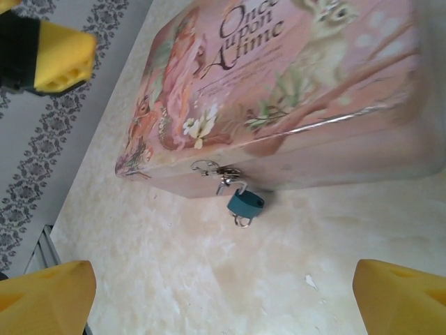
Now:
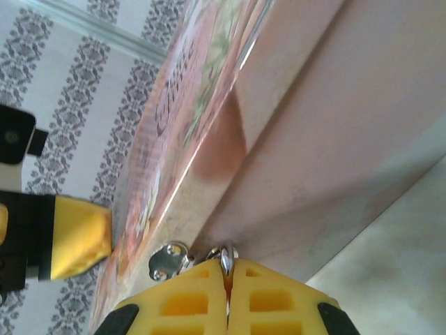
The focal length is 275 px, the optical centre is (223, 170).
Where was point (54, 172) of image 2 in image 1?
hidden
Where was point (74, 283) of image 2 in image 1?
[27, 172]
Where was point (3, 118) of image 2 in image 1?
out of view
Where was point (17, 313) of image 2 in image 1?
out of view
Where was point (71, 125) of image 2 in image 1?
[38, 7]
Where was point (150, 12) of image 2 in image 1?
out of view
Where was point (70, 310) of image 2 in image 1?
[21, 196]
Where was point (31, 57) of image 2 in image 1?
out of view
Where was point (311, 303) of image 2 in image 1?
on the gripper
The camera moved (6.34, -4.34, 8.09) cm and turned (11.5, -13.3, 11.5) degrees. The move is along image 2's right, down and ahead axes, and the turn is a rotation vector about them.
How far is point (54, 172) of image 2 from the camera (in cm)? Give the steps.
In image 1: hidden, so can't triangulate
Estimated depth ≈ 63.5 cm
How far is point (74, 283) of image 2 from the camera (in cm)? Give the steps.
In image 1: (27, 172)
Lens distortion: small
Without the rotation = (27, 172) rotated by (-11.5, 13.3, -11.5) degrees = (115, 254)
Parallax in x = 115 - 74 = 41 px
Pixels from centre = 115 - 223 = -108 px
Depth = (focal length × move right - pixels from centre × move ahead) / parallax = (275 × 6.34 - (-108) × 8.09) / 41 = (1743.5 - (-873.72)) / 41 = 2617.22 / 41 = 63.8 cm
